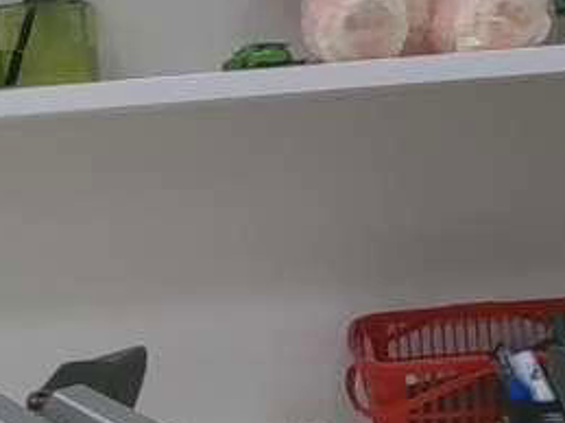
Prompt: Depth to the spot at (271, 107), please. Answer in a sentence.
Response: Its depth is about 66.1 cm.

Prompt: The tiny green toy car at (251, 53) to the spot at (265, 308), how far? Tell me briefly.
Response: Best guess: 29.3 cm.

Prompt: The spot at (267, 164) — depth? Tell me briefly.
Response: 82.2 cm.

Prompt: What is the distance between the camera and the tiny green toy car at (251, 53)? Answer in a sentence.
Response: I'd estimate 63.4 cm.

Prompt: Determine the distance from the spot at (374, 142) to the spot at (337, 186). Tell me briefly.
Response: Close to 5.5 cm.

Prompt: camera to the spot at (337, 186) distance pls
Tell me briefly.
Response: Somewhere near 82.3 cm.

